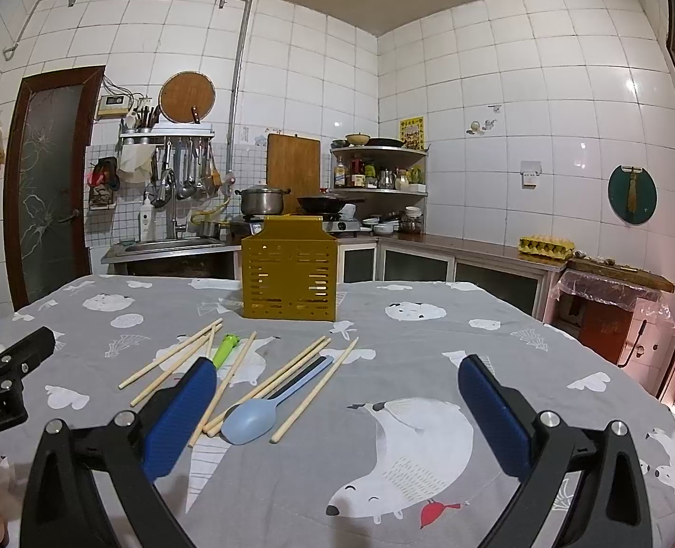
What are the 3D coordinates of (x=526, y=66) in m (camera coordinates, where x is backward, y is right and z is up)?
(-1.267, 1.266, 1.377)

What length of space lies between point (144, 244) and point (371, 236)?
4.461 feet

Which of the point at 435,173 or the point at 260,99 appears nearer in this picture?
the point at 260,99

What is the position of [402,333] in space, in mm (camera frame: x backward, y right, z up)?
(-428, 98, -89)

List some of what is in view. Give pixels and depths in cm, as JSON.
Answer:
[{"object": "egg tray", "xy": [546, 247], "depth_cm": 124.5}, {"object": "light blue spoon", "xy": [251, 423], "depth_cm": 21.2}, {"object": "yellow slotted utensil holder", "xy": [289, 278], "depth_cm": 45.7}, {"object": "green handle", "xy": [225, 347], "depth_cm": 34.6}]

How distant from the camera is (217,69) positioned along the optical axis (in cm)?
147.8

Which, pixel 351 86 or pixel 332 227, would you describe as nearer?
pixel 332 227

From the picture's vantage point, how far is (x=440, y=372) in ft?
1.033

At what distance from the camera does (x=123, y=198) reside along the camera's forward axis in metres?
1.336

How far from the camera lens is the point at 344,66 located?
2068 millimetres

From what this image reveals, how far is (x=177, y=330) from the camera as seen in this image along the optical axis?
0.391m

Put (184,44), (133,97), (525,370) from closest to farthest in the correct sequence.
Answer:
1. (525,370)
2. (133,97)
3. (184,44)

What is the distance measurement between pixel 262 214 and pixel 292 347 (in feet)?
4.186

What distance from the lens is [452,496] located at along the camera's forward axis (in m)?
0.146

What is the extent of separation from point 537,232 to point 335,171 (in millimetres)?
1536

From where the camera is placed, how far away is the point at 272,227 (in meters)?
0.511

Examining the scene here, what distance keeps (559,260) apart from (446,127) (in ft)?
4.290

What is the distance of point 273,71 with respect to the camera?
1.718 metres
